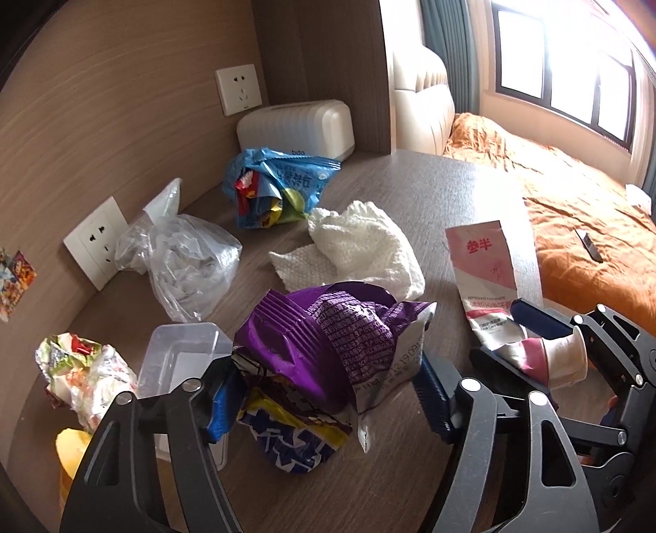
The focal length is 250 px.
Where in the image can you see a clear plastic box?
(180, 361)

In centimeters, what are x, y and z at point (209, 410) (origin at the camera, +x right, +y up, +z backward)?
(-3.8, -4.4, -6.7)

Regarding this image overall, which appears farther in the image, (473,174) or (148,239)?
(473,174)

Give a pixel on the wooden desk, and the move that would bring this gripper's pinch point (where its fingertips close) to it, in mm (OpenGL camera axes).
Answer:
(430, 193), offset (119, 129, -134)

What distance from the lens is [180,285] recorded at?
0.167m

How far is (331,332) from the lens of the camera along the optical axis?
8.5 centimetres

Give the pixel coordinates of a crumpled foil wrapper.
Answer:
[82,369]

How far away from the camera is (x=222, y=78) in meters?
0.274

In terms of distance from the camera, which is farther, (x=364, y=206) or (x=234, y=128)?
(x=234, y=128)

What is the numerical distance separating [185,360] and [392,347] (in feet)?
0.456

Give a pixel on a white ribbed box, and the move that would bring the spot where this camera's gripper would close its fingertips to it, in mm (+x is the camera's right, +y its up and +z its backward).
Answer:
(295, 127), offset (-43, 228, -160)

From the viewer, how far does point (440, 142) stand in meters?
0.803

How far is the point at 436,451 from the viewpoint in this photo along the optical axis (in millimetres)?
96

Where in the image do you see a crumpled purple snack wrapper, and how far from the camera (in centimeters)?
(324, 340), 8.4 centimeters

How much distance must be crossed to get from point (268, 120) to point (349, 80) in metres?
0.140

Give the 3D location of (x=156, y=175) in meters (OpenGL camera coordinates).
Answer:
(-0.226, 0.132, -0.259)

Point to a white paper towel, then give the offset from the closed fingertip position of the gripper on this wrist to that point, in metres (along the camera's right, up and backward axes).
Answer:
(361,242), offset (0.023, 0.058, -0.046)

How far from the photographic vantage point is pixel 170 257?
16.6 centimetres

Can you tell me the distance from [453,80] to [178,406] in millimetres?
2347

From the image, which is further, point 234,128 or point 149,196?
point 234,128

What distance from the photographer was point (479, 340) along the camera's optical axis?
13.3 centimetres

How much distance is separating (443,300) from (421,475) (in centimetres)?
11.4

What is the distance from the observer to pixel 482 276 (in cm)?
16.3
